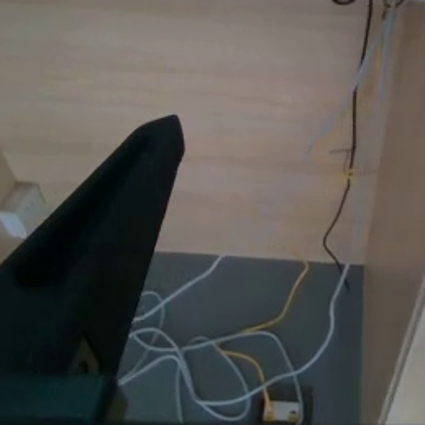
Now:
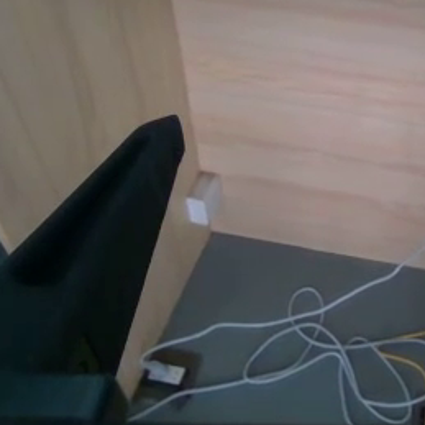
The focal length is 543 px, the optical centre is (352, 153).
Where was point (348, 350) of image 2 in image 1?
[187, 351]
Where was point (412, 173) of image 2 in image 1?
[232, 164]
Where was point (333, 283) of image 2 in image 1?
[177, 283]
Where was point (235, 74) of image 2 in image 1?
[19, 75]
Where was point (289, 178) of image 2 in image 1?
hidden
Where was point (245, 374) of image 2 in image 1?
hidden
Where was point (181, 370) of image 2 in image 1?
hidden
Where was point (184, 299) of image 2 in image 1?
hidden
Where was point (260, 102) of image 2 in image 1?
[54, 103]
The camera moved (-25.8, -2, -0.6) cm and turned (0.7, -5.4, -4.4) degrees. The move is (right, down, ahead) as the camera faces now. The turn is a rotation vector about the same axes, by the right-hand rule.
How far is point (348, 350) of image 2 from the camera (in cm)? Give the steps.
In image 1: (187, 351)
Lens distortion: small
With the camera's turn undone = (187, 351) rotated by (-0.7, 5.4, 4.4) degrees = (226, 342)
Disparity in x = 226 − 348 = -122 px
Pixels from centre = 226 − 352 = -126 px
Depth = (focal length × move right − pixels from centre × move ahead) ÷ disparity = (543 × (-25.8) − (-126) × (-0.6)) ÷ (-122) = (-14009.4 − 75.6) ÷ (-122) = -14085 ÷ (-122) = 115.5 cm
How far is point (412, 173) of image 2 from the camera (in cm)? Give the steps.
In image 1: (232, 164)
Lens distortion: small
With the camera's turn undone = (232, 164) rotated by (-0.7, 5.4, 4.4) degrees = (284, 163)
Disparity in x = 284 − 412 = -128 px
Pixels from centre = 284 − 352 = -68 px
Depth = (focal length × move right − pixels from centre × move ahead) ÷ disparity = (543 × (-25.8) − (-68) × (-0.6)) ÷ (-128) = (-14009.4 − 40.8) ÷ (-128) = -14050.2 ÷ (-128) = 109.8 cm
